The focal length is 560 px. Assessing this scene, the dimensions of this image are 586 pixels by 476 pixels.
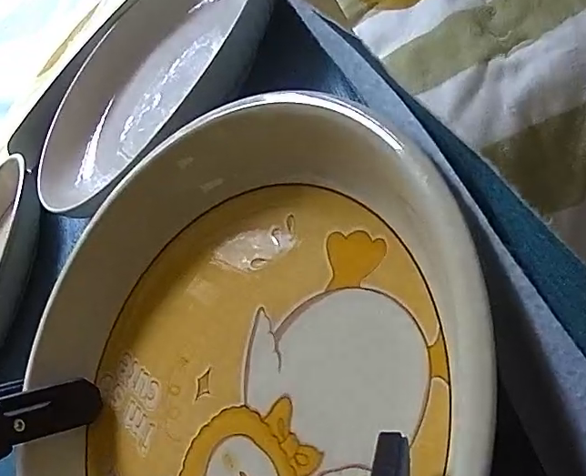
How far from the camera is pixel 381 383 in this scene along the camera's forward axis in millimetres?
141

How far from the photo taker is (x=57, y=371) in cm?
21.5

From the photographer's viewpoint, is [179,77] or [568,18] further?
[568,18]

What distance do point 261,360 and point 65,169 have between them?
210 millimetres

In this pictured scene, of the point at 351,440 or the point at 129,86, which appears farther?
the point at 129,86

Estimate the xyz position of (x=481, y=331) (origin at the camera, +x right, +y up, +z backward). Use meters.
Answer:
(0.035, -0.018, -0.100)

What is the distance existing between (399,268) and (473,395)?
6.0cm

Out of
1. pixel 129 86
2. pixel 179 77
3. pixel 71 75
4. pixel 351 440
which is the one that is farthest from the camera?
pixel 71 75

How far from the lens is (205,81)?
0.227 metres

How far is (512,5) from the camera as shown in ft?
1.386

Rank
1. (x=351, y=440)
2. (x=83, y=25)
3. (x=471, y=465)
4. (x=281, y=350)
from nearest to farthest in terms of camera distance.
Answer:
1. (x=471, y=465)
2. (x=351, y=440)
3. (x=281, y=350)
4. (x=83, y=25)

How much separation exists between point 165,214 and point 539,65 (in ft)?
1.062

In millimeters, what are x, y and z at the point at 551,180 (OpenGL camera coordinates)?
(200, 49, -406)

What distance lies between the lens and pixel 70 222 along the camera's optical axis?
0.345 meters

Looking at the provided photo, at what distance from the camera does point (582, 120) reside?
38.3 cm

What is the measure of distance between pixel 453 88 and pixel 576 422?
378mm

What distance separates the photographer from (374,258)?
0.159m

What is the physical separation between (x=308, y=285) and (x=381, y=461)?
0.074 metres

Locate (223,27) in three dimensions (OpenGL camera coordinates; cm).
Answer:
(-4.2, 11.4, -29.0)

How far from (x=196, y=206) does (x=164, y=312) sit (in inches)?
1.64

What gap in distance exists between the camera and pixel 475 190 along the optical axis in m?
0.119

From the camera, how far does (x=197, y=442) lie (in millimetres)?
180

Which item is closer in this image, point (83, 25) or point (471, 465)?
point (471, 465)
